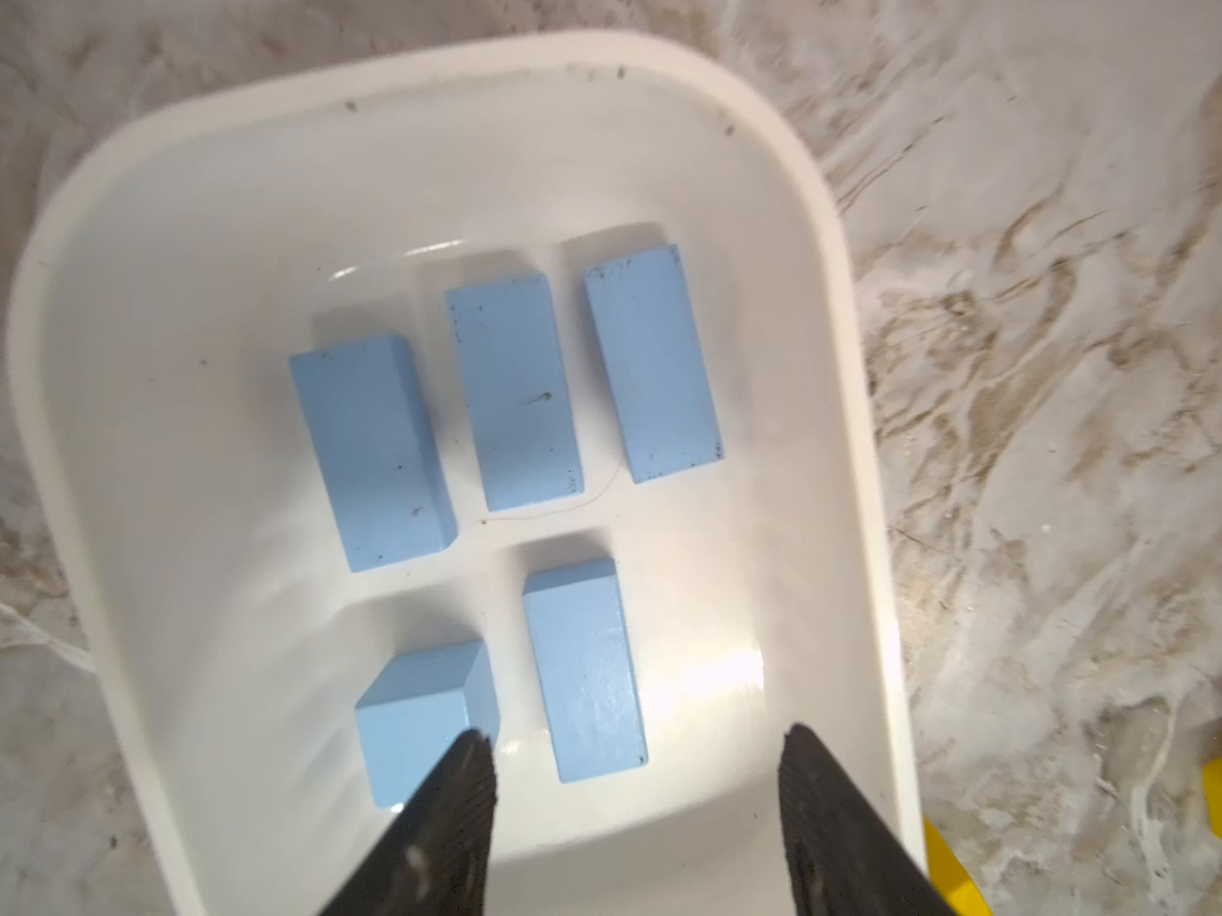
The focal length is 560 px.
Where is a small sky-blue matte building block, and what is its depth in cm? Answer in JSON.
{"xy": [501, 315], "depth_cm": 15.5}
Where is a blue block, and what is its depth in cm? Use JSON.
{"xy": [639, 301], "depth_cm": 15.9}
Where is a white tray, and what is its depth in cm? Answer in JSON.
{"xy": [276, 222], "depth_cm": 13.0}
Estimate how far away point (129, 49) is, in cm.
15.5
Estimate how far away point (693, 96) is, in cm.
10.8
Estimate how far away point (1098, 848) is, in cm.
21.4
